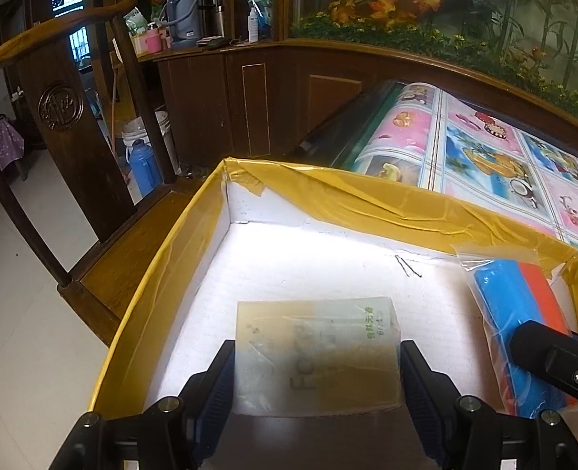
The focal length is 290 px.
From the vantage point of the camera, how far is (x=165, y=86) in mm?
1286

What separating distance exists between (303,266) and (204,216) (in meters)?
0.060

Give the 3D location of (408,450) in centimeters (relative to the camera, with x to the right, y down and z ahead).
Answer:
(5.0, 9.2, 9.3)

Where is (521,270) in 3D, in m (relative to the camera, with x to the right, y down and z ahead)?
(0.118, 0.015, 0.115)

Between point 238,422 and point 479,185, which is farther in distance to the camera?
point 479,185

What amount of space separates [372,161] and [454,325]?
16.4 cm

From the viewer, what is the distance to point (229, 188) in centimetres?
16.9

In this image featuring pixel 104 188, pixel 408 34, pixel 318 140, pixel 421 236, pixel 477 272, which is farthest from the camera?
pixel 408 34

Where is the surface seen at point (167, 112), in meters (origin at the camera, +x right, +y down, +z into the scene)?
(-0.739, -0.745, 1.544)

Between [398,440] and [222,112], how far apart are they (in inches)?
55.51

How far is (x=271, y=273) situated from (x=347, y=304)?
0.053 meters

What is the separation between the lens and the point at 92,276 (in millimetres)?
531

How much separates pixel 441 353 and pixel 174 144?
1708mm

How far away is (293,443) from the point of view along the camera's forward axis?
0.328 feet

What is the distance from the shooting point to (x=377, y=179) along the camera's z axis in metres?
0.148

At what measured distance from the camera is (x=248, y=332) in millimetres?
113

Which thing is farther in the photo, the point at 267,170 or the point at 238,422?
the point at 267,170

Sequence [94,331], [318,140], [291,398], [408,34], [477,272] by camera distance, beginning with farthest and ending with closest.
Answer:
1. [408,34]
2. [94,331]
3. [318,140]
4. [477,272]
5. [291,398]

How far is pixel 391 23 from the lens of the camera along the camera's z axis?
905 millimetres

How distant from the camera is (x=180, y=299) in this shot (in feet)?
0.445

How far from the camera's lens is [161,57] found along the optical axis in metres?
1.160

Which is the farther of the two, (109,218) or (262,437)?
(109,218)

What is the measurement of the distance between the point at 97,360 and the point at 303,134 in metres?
1.350
